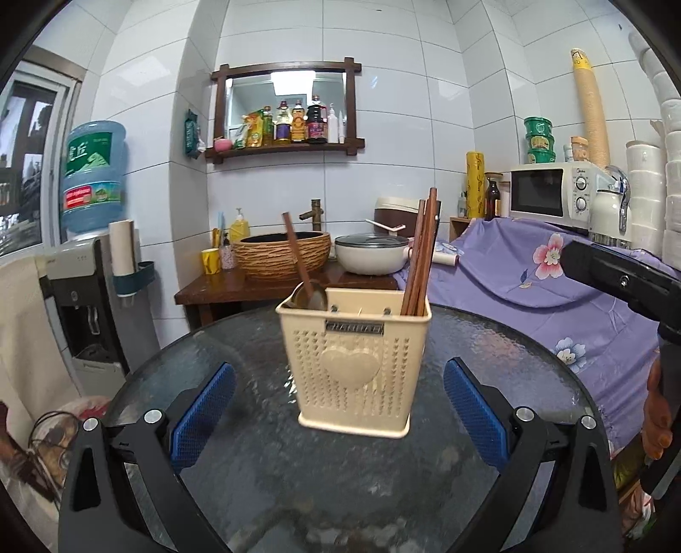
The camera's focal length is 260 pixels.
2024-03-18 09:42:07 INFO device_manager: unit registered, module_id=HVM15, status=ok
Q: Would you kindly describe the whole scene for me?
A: A cream plastic caddy with utensils in it stands on a dark round table, with an open gripper with blue pads in front of it. Behind it are a woven-look basin, a pot with a lid and a mirror with a shelf of bottles on a white tiled wall. A water dispenser stands on the left, and a white microwave sits on the right near a purple floral cloth.
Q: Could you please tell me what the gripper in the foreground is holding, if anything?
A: The gripper in the foreground is not holding anything, as its jaws are open.
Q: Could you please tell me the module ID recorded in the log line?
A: HVM15
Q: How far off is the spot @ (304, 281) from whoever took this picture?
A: Approx. 26.9 centimeters
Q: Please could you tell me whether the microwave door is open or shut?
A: The microwave door is shut.
